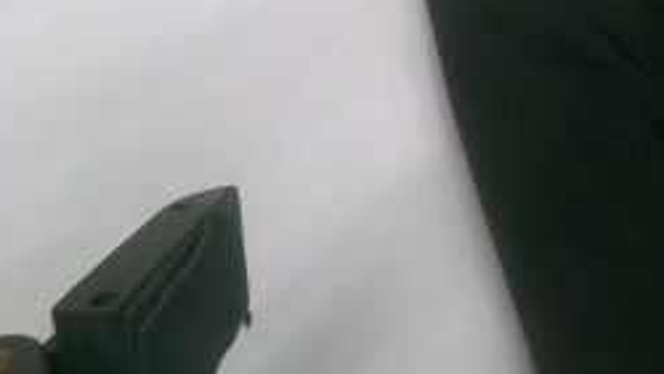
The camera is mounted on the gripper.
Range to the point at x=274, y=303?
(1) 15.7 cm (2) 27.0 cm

1

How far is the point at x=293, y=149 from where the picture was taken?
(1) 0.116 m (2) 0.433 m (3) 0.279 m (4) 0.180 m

4

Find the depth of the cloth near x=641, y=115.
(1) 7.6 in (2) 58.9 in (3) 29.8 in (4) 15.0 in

1

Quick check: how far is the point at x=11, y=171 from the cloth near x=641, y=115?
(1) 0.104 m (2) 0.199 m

2

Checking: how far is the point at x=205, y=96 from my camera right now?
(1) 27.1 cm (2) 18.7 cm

2

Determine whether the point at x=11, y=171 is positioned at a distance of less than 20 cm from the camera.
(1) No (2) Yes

2

